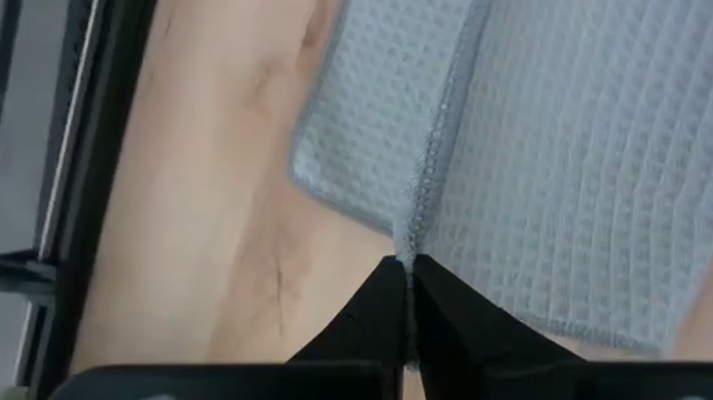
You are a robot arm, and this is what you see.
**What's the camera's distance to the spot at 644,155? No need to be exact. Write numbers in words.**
eighteen centimetres

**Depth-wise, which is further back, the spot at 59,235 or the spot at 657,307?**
the spot at 59,235

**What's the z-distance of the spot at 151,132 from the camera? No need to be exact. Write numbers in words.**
twenty-six centimetres

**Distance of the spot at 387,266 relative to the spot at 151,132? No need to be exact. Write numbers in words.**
twenty-one centimetres

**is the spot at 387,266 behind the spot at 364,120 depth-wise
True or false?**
false

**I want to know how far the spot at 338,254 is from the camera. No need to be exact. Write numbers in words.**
twenty-three centimetres

